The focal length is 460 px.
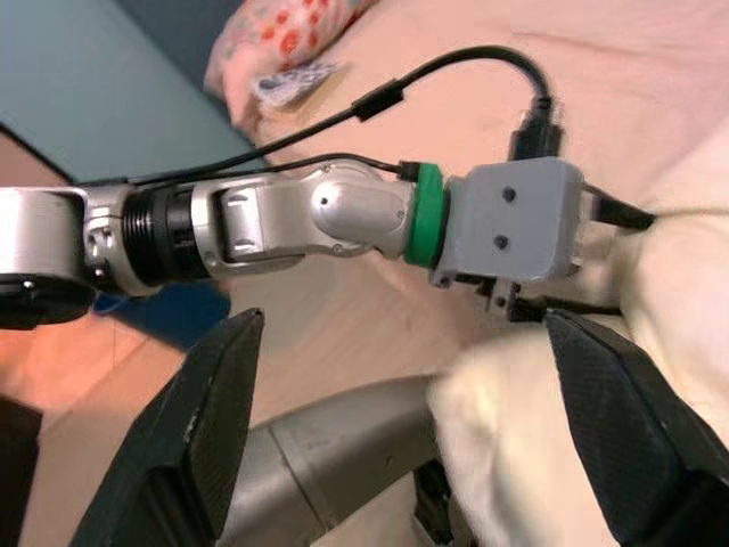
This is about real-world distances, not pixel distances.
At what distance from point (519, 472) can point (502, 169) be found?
0.152m

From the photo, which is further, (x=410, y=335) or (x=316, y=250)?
(x=410, y=335)

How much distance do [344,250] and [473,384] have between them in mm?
114

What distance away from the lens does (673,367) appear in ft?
0.767

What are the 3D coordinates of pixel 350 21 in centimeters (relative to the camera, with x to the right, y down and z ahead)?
(-2.4, -50.6, 94.2)

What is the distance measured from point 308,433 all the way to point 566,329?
0.296 metres

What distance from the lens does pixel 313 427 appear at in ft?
1.198

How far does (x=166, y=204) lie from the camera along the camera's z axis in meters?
0.235

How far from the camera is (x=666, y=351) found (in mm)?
240

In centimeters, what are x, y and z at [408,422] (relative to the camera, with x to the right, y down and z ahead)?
(3.9, 12.9, 38.7)

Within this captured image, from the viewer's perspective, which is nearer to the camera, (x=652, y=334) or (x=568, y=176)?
(x=568, y=176)

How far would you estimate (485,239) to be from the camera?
20.2 cm

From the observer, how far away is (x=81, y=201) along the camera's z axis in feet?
0.792

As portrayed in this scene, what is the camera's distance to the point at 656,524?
7.1 cm

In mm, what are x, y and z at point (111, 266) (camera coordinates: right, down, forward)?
(-127, -1, 233)

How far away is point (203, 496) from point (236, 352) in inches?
1.02

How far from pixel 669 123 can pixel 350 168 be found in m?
0.288

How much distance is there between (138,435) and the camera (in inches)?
2.67

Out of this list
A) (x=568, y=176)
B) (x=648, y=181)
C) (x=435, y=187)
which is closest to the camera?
(x=568, y=176)

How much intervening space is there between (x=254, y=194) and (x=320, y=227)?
3.7 centimetres

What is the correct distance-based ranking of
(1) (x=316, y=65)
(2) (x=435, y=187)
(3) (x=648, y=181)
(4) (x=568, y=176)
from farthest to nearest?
(1) (x=316, y=65), (3) (x=648, y=181), (2) (x=435, y=187), (4) (x=568, y=176)

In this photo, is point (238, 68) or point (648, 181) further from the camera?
point (238, 68)

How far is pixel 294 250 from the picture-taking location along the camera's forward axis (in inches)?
9.39
